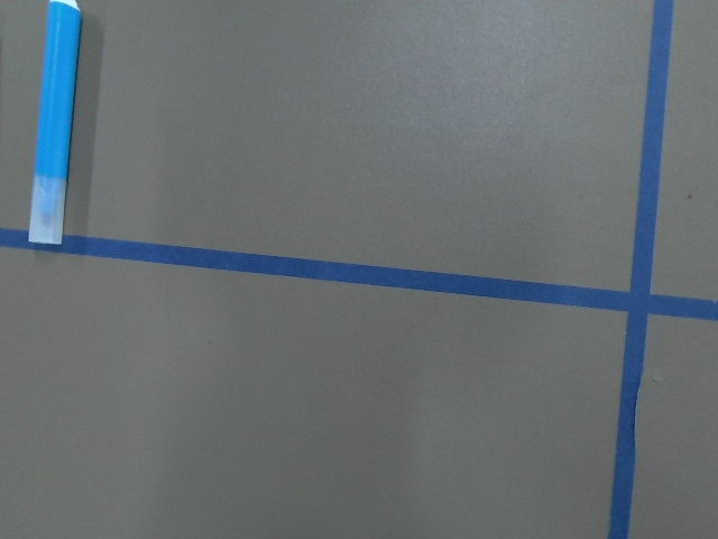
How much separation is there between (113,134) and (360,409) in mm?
201

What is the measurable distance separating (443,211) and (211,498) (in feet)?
0.639

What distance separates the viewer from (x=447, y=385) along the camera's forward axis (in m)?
0.269

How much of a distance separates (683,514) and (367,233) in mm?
215

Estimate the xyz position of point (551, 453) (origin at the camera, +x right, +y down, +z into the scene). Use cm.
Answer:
(9.8, 9.5, 26.5)

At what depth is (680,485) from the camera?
0.855 feet

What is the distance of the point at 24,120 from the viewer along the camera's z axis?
288mm

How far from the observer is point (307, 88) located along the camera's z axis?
280 mm

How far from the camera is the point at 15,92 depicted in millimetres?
289

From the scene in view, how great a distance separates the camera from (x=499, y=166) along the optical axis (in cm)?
27.3

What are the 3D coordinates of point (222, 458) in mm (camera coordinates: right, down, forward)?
(-72, 101, 274)

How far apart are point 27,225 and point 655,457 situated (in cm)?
35.5

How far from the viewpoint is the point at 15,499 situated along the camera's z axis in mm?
279

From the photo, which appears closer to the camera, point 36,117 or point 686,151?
point 686,151

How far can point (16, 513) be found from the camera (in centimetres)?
27.9

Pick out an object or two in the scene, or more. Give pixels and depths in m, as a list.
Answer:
- blue pen (54, 124): 0.274 m
